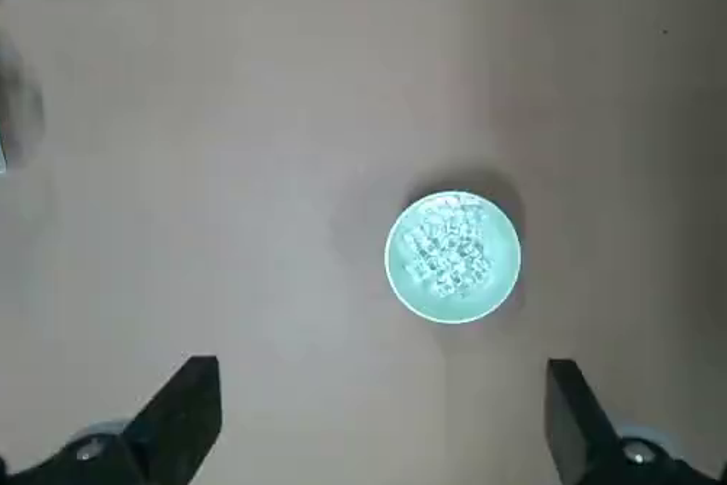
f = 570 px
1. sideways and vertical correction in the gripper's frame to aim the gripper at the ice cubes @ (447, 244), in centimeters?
It's 3.4 centimeters right and 6.7 centimeters down in the gripper's frame.
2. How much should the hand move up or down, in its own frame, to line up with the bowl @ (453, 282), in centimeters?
The up/down move of the end effector in its own frame that lines it up with the bowl @ (453, 282) is 10.8 centimeters down.
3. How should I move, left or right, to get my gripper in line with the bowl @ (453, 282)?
right
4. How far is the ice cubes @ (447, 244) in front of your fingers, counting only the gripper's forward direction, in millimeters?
About 434 millimeters, forward only.
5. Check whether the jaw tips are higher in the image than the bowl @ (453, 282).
No.
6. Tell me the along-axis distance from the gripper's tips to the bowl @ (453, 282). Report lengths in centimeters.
About 43.3 centimeters along the axis.
